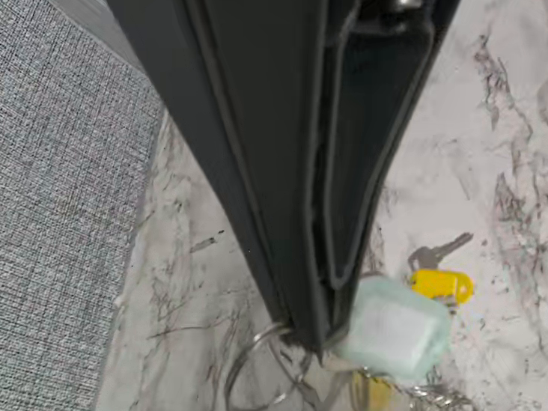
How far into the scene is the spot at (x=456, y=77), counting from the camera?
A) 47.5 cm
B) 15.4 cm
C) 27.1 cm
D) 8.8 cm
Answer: A)
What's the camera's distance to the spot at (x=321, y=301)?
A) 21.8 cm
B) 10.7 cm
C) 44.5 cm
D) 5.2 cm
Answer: B)
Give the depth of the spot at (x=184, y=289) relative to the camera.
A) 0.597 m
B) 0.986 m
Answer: A)
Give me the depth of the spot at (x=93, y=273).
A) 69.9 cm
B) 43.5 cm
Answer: A)
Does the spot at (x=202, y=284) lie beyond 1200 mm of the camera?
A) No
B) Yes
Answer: A)
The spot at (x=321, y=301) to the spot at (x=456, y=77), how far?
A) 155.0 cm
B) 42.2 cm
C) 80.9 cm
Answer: B)
